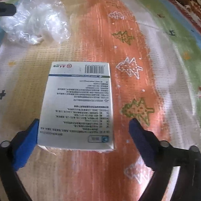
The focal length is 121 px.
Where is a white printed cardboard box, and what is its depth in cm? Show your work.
Position in the image: (78, 105)
Opposite edges: (42, 105), (112, 107)
Span in pixels = sqrt((112 - 42)^2 + (107 - 105)^2) = 70 px
True span ≈ 6.6 cm
Depth = focal length * true span / span in pixels = 121 * 6.6 / 70 = 11.4 cm
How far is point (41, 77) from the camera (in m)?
0.161
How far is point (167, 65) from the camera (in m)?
0.167
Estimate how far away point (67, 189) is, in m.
0.090
